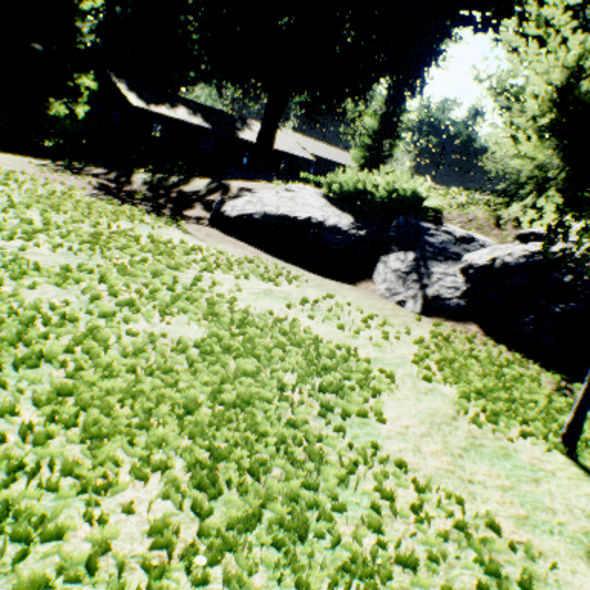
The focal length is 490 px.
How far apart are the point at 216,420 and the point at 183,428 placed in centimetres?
24

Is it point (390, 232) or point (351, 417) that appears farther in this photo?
point (390, 232)

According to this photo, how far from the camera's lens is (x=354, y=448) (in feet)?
11.7

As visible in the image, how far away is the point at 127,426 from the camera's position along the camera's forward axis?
313cm

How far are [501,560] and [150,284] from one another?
14.5ft

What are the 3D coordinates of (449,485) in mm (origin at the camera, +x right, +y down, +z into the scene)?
(1077, 1298, 3485)

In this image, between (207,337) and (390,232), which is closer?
(207,337)

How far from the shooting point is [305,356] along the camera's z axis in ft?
16.2

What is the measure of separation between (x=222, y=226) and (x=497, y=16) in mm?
20246

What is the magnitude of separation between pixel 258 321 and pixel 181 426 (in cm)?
242

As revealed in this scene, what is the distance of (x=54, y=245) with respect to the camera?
6.15m

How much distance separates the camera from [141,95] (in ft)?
136

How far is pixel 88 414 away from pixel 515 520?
2789mm

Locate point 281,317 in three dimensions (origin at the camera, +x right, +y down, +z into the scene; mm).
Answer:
(-152, 245, 5791)

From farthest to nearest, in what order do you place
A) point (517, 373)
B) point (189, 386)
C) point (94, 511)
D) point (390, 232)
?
point (390, 232), point (517, 373), point (189, 386), point (94, 511)

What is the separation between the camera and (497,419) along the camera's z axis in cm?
455

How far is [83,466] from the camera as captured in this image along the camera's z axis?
270 cm

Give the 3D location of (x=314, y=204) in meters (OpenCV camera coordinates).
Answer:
(0.44, -1.98, 10.43)

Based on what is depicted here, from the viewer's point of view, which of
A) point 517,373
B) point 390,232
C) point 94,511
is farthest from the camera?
point 390,232

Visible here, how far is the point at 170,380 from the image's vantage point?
369 centimetres

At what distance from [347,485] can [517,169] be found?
284cm

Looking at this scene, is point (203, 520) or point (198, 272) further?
point (198, 272)

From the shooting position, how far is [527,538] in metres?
3.04
